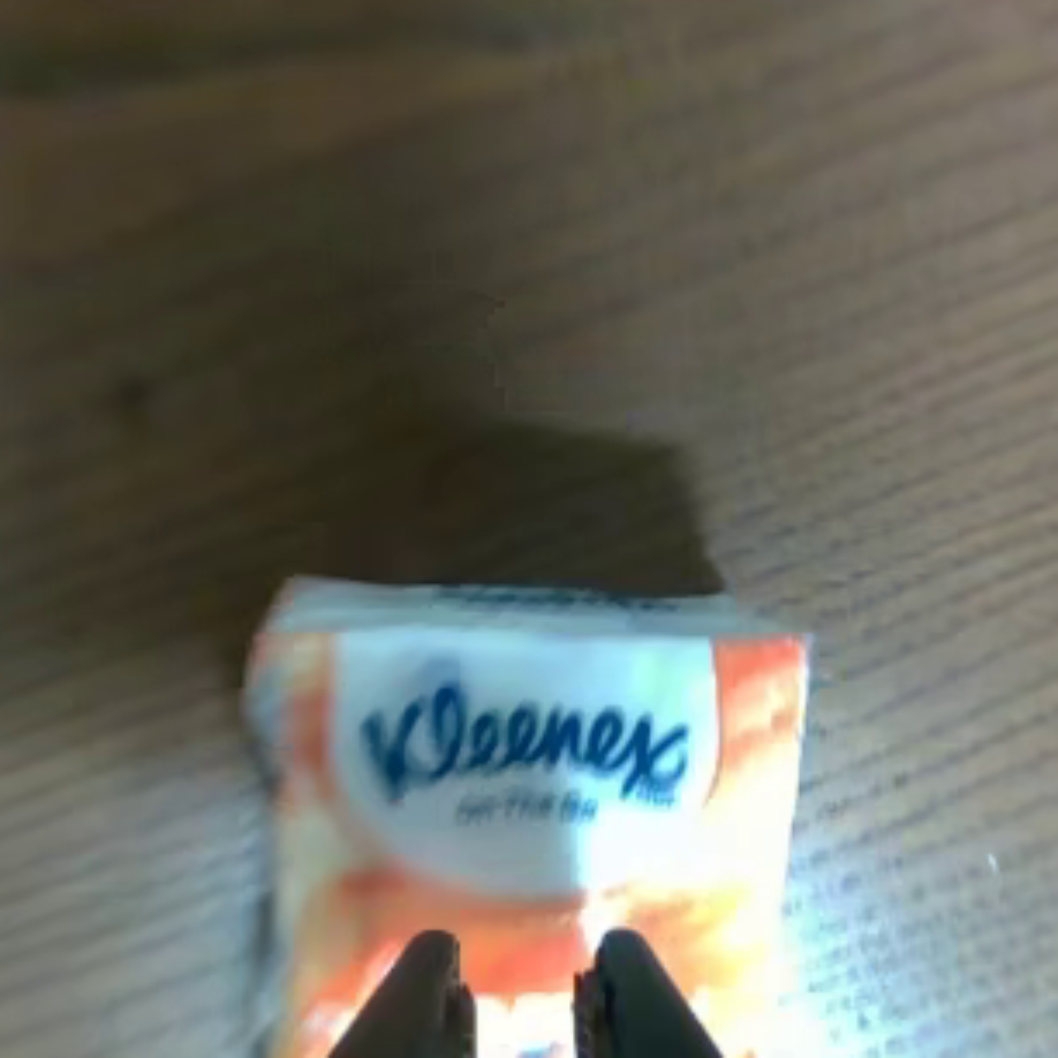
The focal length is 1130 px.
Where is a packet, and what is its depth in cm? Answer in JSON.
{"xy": [527, 734], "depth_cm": 10.0}
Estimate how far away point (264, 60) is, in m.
0.116
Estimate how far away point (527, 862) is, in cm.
10.1
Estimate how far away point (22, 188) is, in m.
0.116
